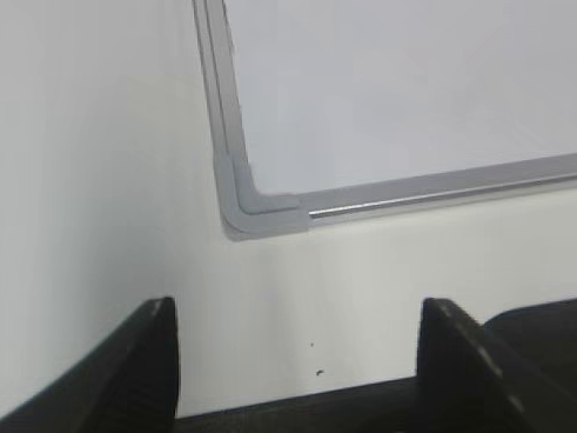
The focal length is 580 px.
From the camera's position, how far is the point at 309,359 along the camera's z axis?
30.3 cm

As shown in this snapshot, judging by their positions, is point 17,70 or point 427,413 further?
point 17,70

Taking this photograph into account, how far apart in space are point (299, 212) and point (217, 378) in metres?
0.096

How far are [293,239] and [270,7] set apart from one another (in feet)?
0.490

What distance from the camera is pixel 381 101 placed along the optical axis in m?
0.342

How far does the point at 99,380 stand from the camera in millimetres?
86

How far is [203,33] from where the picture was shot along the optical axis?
1.152 ft

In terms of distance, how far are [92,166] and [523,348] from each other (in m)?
0.253

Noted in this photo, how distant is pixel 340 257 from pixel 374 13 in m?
0.157

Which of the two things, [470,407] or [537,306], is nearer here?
[470,407]

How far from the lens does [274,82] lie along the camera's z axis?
34.3 centimetres

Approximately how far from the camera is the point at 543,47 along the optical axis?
35.5 centimetres

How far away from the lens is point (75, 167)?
1.075ft

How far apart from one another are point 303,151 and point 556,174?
0.469 ft

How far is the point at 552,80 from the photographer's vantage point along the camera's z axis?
0.349m

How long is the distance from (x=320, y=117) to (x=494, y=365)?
26.1 centimetres

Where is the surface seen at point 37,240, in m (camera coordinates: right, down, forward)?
(-0.137, 0.013, 0.315)

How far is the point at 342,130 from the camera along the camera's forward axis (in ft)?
1.102

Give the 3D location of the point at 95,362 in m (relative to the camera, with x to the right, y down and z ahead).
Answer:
(-0.030, 0.023, 0.091)

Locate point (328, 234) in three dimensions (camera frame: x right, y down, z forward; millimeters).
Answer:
(22, 10, 321)
